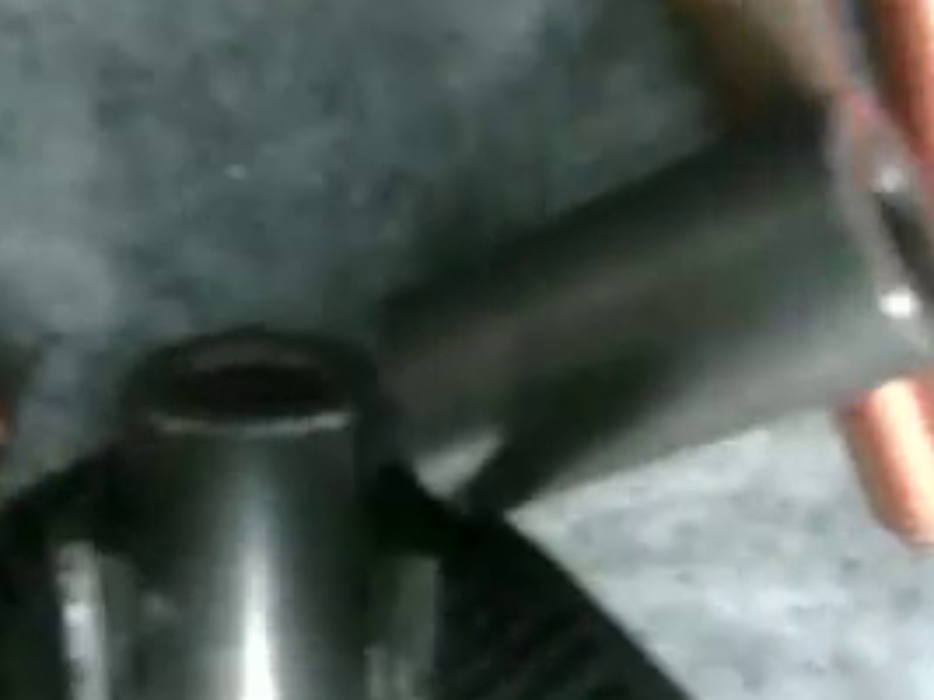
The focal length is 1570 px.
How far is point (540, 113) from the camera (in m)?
0.10
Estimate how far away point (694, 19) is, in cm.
10.1
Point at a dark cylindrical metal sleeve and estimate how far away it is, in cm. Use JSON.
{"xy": [246, 463], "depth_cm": 10.4}
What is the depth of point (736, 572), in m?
0.12
